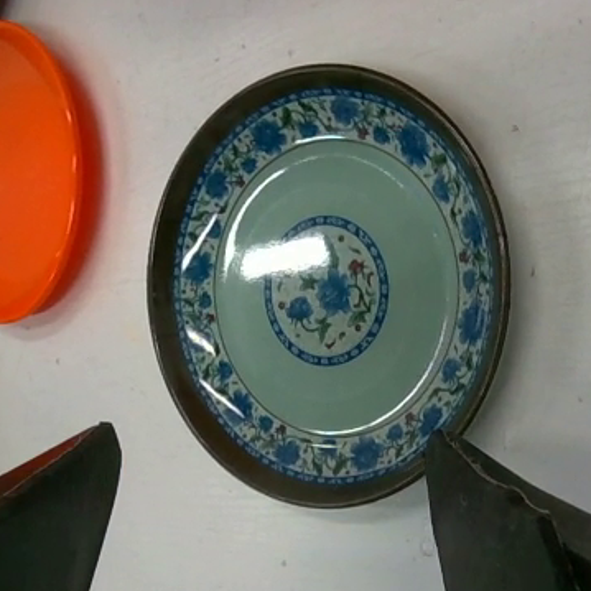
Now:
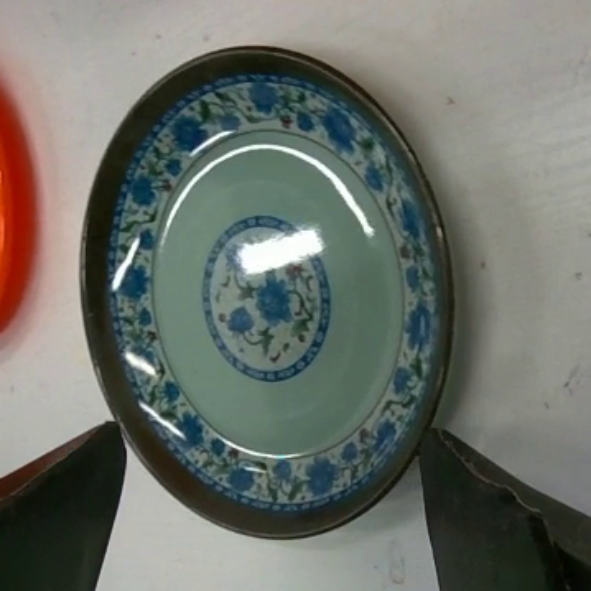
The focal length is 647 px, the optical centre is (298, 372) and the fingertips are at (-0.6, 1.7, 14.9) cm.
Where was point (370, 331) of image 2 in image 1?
[424, 325]
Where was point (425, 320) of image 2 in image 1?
[479, 317]
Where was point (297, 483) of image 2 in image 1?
[341, 459]
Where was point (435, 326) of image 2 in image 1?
[489, 323]
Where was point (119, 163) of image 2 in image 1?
[199, 158]
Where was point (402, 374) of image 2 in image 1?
[451, 365]
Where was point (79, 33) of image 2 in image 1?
[165, 36]
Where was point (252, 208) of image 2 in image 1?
[321, 208]
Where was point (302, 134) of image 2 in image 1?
[376, 145]
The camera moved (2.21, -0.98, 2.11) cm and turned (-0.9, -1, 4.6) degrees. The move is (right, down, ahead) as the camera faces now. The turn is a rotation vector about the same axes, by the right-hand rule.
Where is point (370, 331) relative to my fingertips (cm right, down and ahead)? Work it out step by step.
Same point in image 1: (424, 325)
Lens distortion: small
With the camera's turn undone = (424, 325) rotated by (0.9, 1, -4.6) degrees = (431, 304)
Shift in x = 431 - 370 = 61 px
Pixels from centre = 431 - 298 = 133 px
Depth = (focal length * move right - pixels from centre * move ahead) / shift = (647 * 2.21 - 133 * 2.11) / 61 = (1429.87 - 280.63) / 61 = 1149.24 / 61 = 18.8 cm
Right of the camera = (x - centre x) * depth / focal length = (370 - 298) * 18.8 / 647 = 2.1 cm
Down from the camera = (y - centre y) * depth / focal length = (331 - 372) * 18.8 / 647 = -1.2 cm
From the fingertips = (right, down, depth) - fingertips = (2.1, -1.2, 18.8) - (-0.6, 1.7, 14.9) = (2.7, -2.9, 3.9) cm
Would closing now pinch that exact spot? no
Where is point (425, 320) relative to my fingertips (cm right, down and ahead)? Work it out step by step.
Same point in image 1: (479, 317)
Lens distortion: small
With the camera's turn undone = (479, 317) rotated by (0.9, 1, -4.6) degrees = (486, 292)
Shift in x = 486 - 425 = 61 px
Pixels from centre = 486 - 298 = 188 px
Depth = (focal length * move right - pixels from centre * move ahead) / shift = (647 * 2.21 - 188 * 2.11) / 61 = (1429.87 - 396.68) / 61 = 1033.19 / 61 = 16.9 cm
Right of the camera = (x - centre x) * depth / focal length = (425 - 298) * 16.9 / 647 = 3.3 cm
Down from the camera = (y - centre y) * depth / focal length = (320 - 372) * 16.9 / 647 = -1.4 cm
From the fingertips = (right, down, depth) - fingertips = (3.3, -1.4, 16.9) - (-0.6, 1.7, 14.9) = (3.9, -3.1, 2.0) cm
Would closing now pinch that exact spot? no
